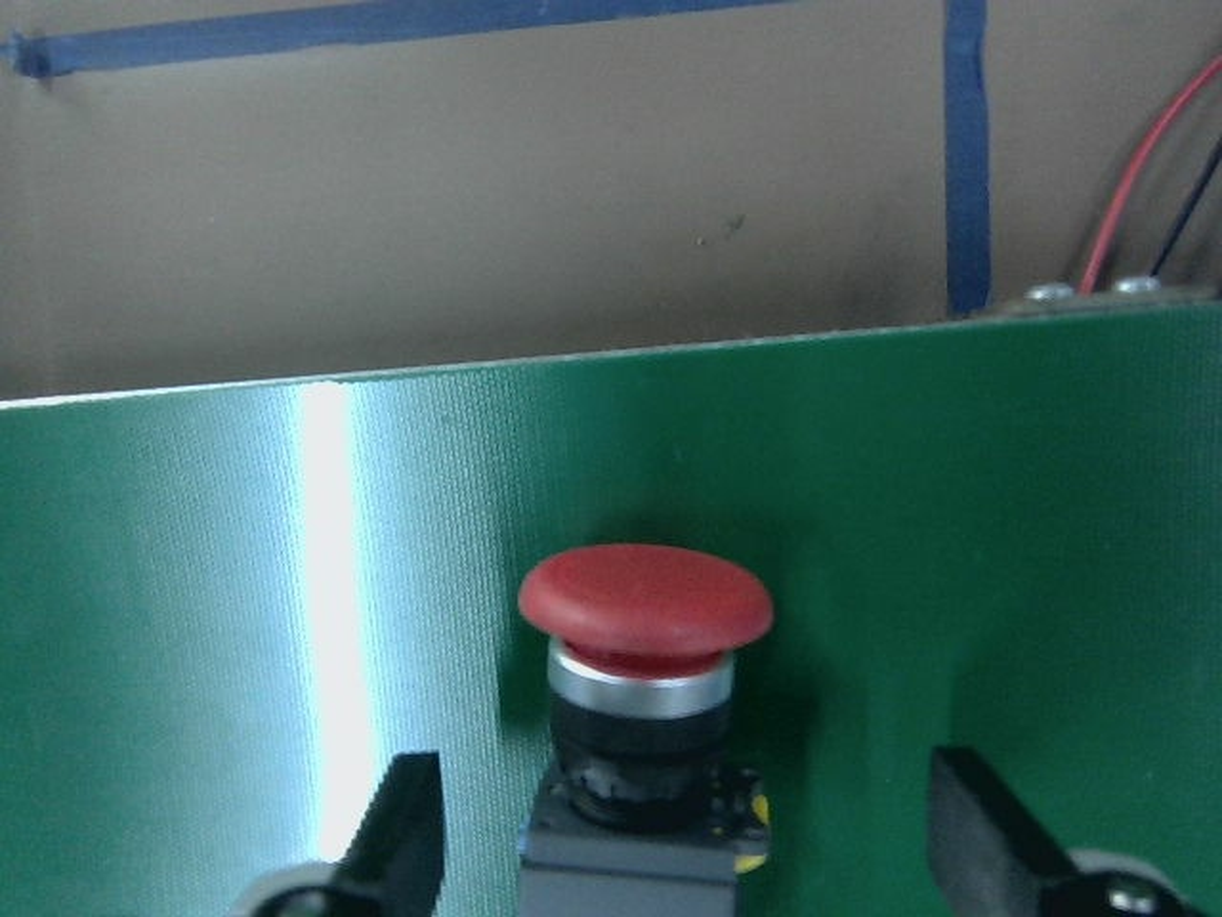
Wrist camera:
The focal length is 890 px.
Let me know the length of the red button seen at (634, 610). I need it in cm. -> 4.2 centimetres
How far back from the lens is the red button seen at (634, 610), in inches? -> 5.5 inches
